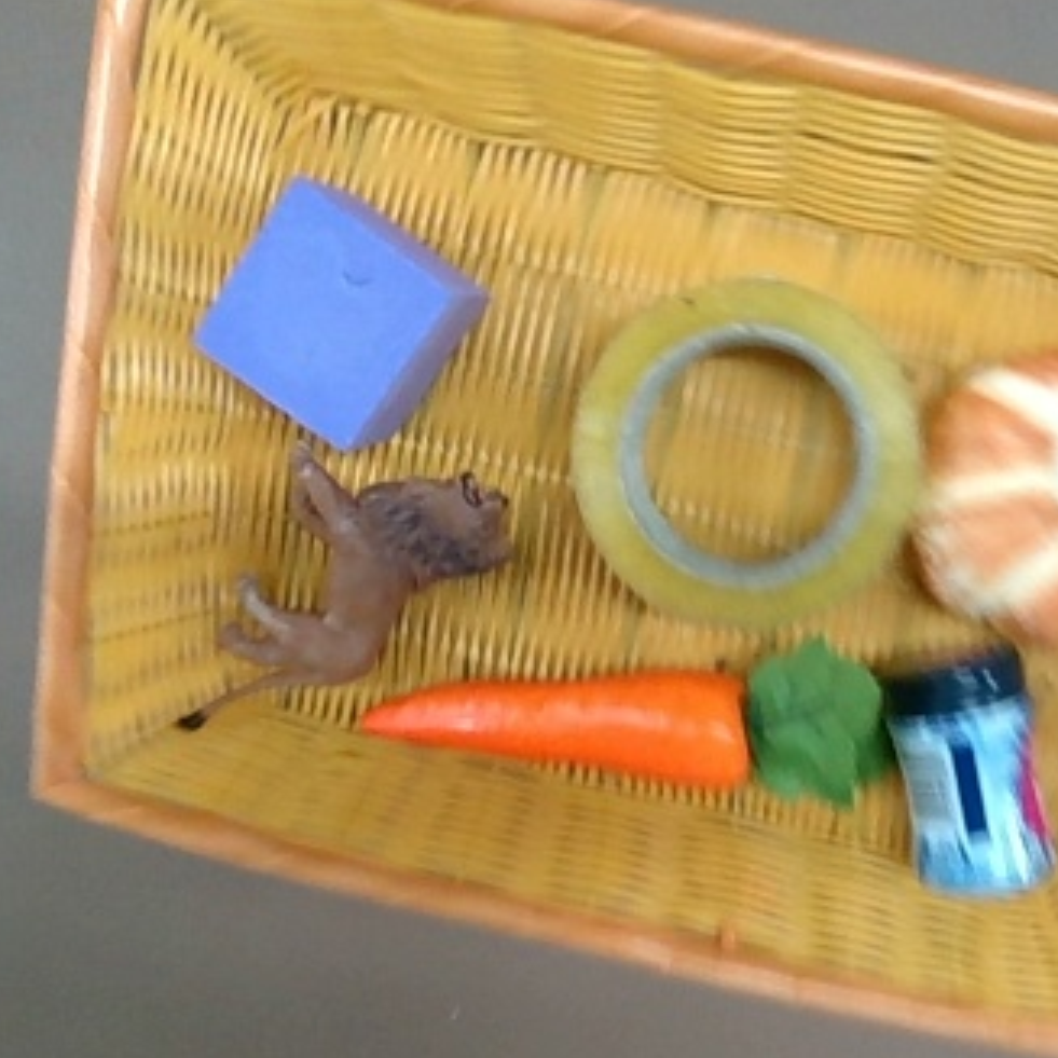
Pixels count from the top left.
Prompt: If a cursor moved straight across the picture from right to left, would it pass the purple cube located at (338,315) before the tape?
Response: no

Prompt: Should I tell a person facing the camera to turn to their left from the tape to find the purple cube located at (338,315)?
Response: no

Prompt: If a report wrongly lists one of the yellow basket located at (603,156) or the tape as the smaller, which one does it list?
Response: the yellow basket

